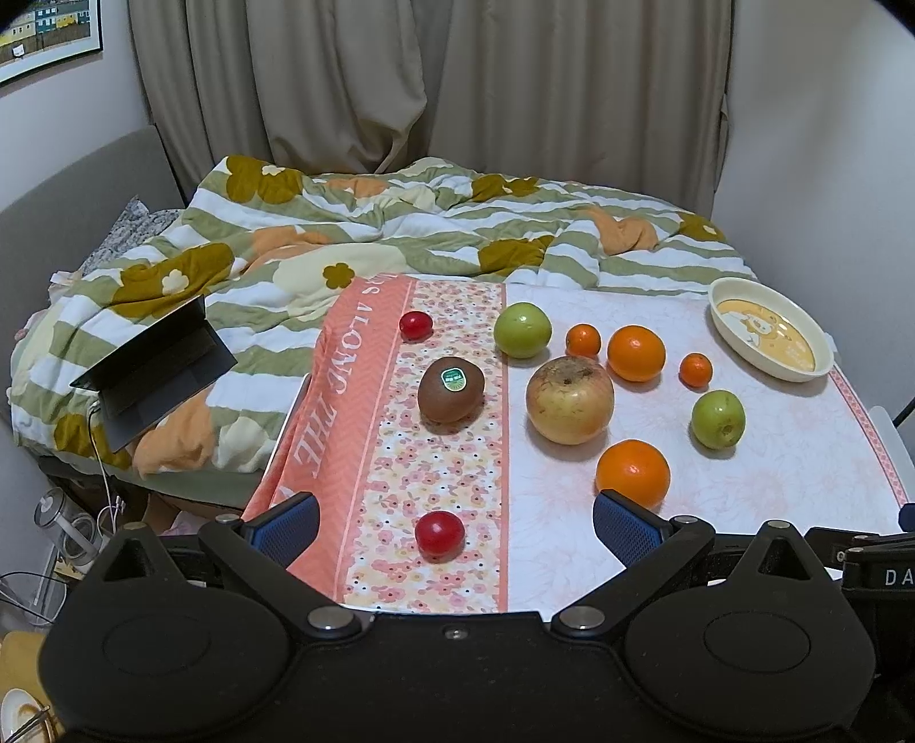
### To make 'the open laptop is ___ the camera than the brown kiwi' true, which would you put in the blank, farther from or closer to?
farther from

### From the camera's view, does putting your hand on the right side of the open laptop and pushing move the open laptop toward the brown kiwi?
no

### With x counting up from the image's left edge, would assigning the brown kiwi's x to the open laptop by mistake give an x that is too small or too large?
too large

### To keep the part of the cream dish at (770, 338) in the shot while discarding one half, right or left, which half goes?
left

